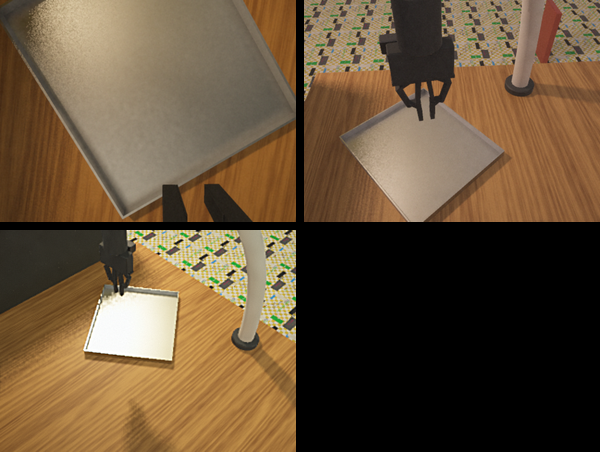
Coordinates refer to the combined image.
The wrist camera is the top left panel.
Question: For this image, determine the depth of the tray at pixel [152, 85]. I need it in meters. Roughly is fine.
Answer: approximately 0.32 meters

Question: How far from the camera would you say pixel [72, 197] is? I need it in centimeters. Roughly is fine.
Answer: approximately 33 centimeters

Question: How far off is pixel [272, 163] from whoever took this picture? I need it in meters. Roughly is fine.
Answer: approximately 0.33 meters

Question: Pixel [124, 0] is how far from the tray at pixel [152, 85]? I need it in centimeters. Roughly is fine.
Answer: approximately 12 centimeters

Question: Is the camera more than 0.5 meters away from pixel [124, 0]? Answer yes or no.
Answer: no

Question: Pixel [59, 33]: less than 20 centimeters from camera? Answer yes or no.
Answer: no

